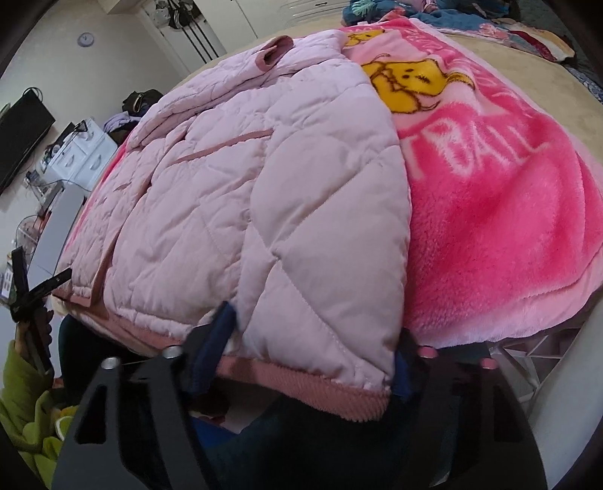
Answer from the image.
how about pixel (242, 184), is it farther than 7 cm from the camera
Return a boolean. True
